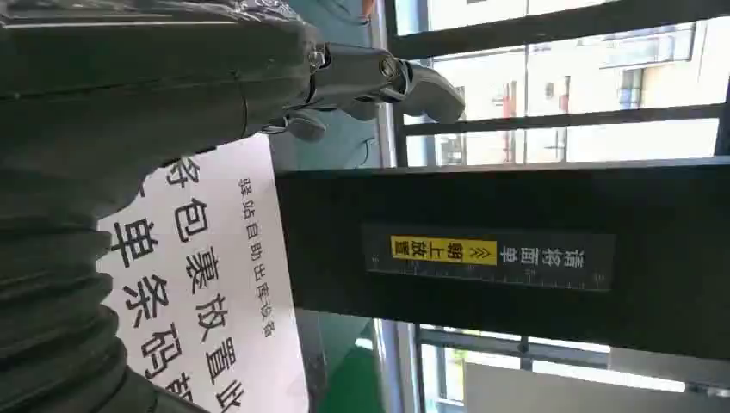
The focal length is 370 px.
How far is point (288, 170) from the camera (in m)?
0.339
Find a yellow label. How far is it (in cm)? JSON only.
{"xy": [442, 249], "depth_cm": 27.8}
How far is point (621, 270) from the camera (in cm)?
23.5
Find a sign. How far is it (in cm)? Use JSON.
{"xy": [551, 260], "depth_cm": 25.0}
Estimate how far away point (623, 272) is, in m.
0.235
